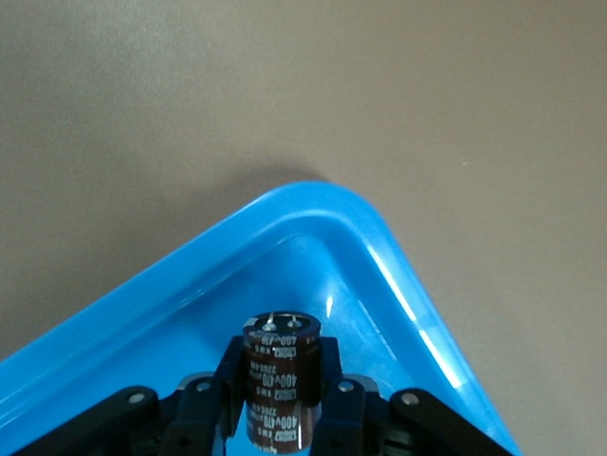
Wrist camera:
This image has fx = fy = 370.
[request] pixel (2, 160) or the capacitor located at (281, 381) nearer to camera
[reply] The capacitor located at (281, 381)
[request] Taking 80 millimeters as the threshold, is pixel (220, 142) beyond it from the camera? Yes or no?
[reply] Yes
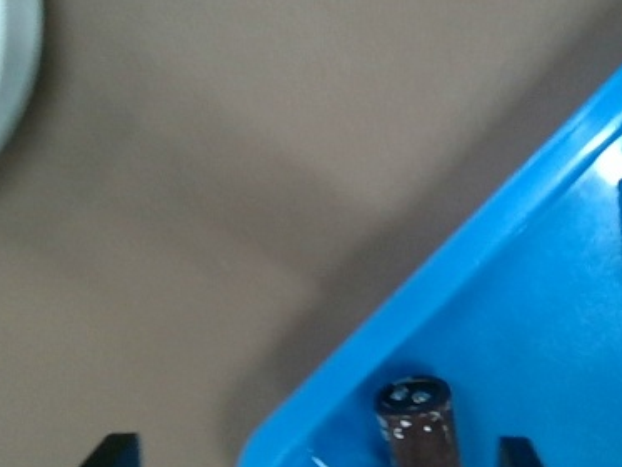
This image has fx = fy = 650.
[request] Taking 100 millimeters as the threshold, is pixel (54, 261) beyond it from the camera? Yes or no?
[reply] Yes
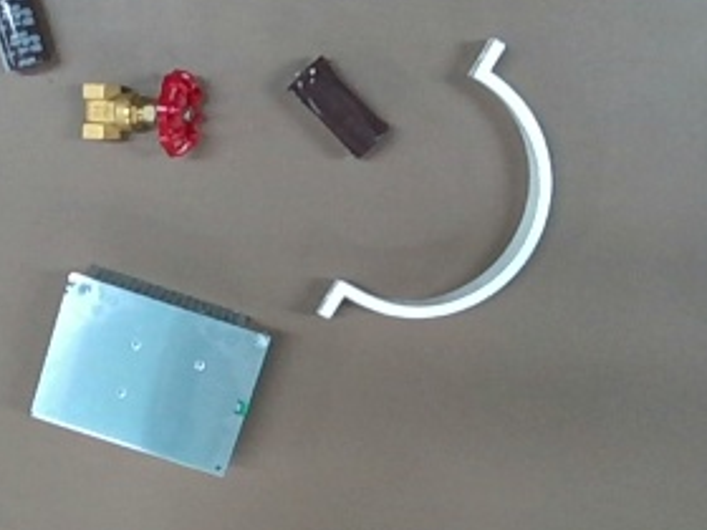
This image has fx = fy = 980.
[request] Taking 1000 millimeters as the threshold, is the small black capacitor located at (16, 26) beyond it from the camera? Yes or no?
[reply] No
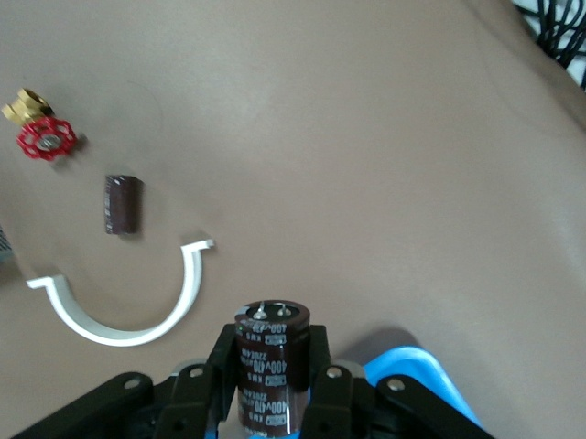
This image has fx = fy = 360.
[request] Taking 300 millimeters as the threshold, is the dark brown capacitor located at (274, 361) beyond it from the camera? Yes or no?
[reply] No
